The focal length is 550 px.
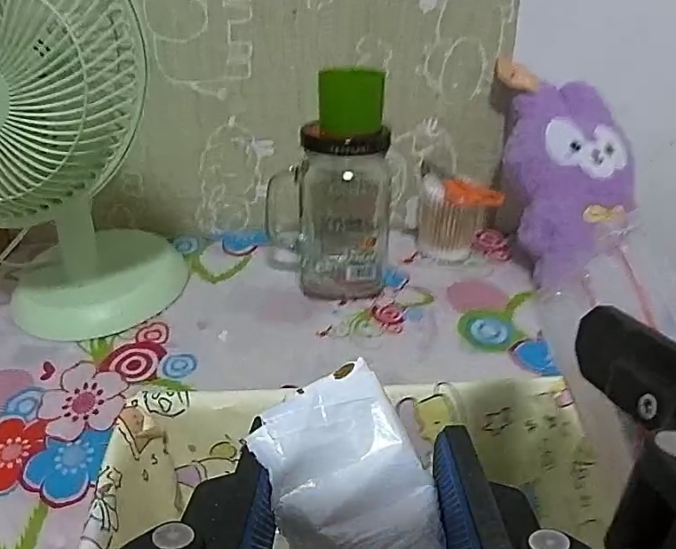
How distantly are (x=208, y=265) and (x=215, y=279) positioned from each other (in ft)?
0.10

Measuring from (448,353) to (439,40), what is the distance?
30.7cm

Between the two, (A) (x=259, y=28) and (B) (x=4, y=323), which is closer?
(B) (x=4, y=323)

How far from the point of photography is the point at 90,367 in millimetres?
378

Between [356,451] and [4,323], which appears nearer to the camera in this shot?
[356,451]

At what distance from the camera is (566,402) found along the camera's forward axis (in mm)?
217

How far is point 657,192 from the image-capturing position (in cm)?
59.7

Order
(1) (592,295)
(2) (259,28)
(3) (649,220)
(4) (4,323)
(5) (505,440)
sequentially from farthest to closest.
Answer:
(3) (649,220)
(2) (259,28)
(4) (4,323)
(5) (505,440)
(1) (592,295)

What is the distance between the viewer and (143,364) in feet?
1.27

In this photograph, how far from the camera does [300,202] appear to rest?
0.43m

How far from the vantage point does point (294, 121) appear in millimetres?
530

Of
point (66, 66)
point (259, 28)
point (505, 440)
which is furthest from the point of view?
point (259, 28)

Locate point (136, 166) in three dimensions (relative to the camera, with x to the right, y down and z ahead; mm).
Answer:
(-210, -113, 537)

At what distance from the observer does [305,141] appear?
0.41 metres

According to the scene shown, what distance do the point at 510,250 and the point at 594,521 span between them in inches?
15.64

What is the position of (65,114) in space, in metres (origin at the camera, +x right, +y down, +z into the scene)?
(-0.166, -0.098, 0.294)

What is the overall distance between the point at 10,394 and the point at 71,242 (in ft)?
0.48

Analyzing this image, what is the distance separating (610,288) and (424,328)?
295mm

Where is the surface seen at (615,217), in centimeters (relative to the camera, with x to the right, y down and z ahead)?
(25.2, -5.4, 45.3)

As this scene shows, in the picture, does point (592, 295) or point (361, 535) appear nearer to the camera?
point (361, 535)

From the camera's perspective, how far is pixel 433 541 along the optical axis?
97mm

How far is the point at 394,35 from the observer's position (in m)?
0.49

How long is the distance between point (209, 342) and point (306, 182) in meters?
0.15
